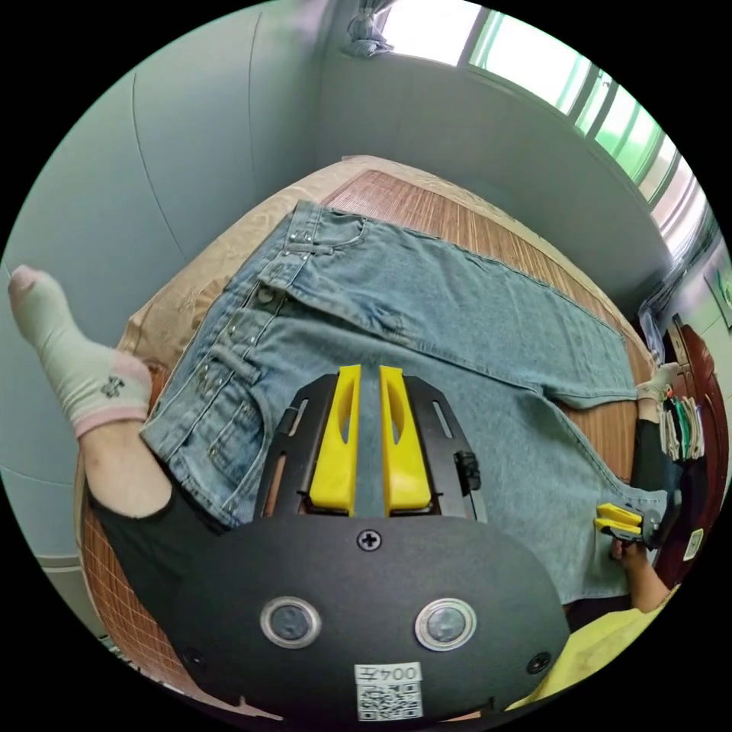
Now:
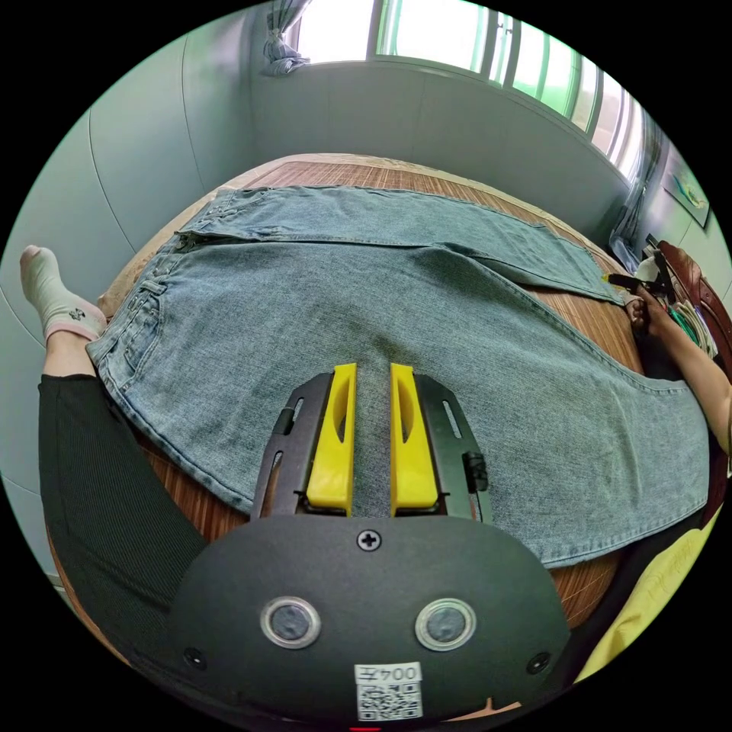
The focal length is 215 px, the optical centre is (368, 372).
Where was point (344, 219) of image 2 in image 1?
[455, 310]
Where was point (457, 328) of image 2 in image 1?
[529, 470]
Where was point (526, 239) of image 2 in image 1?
[582, 339]
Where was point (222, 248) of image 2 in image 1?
[336, 333]
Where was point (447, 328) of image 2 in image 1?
[524, 471]
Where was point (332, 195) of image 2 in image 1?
[436, 256]
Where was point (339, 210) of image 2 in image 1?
[448, 290]
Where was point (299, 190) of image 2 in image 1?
[399, 234]
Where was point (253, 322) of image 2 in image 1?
hidden
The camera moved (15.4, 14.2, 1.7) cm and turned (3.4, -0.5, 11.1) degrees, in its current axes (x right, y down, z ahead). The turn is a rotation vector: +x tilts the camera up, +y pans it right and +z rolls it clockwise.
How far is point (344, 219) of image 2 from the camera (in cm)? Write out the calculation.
In image 1: (455, 310)
Lens distortion: too large to triangulate
Depth ~ 28.7 cm
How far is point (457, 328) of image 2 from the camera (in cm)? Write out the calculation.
In image 1: (529, 470)
Lens distortion: too large to triangulate
Depth ~ 19.6 cm
